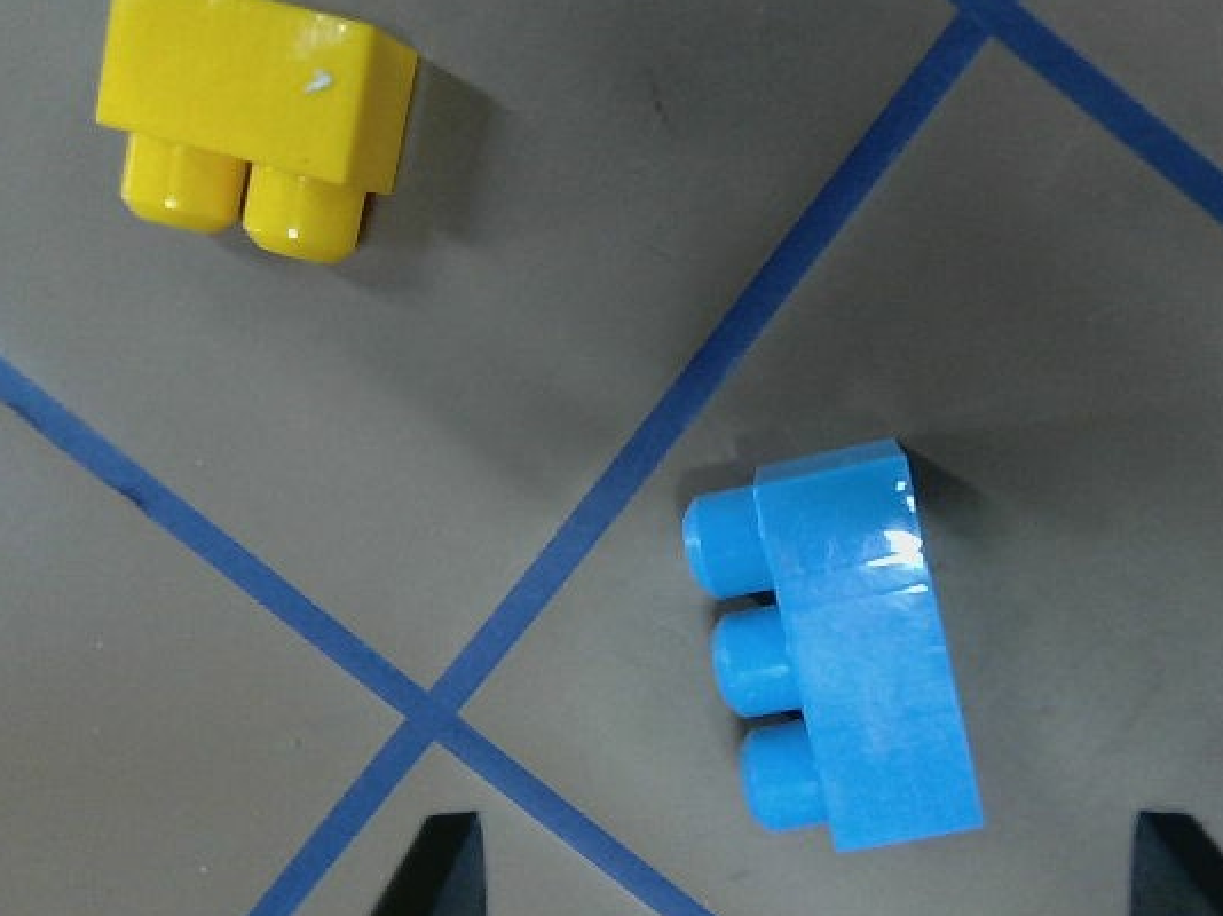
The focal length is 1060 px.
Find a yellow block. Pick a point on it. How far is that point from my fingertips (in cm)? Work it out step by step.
Where the fingertips would meet: pixel (814, 834), depth: about 16.0 cm
Yellow block: pixel (225, 81), depth: about 24.4 cm
Forward = object depth - fingertip depth = 24.4 - 16.0 = 8.4 cm
Right of the fingertips: about -12.9 cm
Down from the fingertips: about -14.3 cm
Distance = sqrt(forward^2 + right^2 + down^2) = sqrt(8.4^2 + (-12.9)^2 + (-14.3)^2) = 21.0 cm
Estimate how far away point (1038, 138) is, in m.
0.263
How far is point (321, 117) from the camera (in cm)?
24.3
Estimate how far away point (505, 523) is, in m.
0.285
